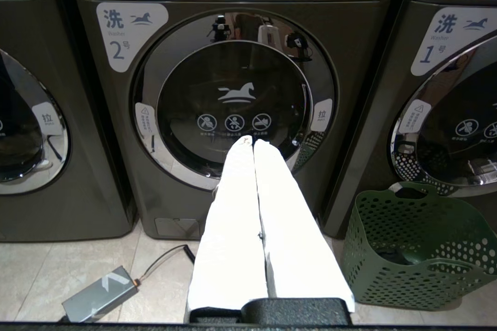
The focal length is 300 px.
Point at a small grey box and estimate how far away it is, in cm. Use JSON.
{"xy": [93, 302], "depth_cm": 96.3}
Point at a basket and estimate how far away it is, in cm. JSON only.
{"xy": [424, 249], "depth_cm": 109.6}
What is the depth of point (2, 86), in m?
0.737
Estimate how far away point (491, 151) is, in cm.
85.1
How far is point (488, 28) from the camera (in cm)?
63.5
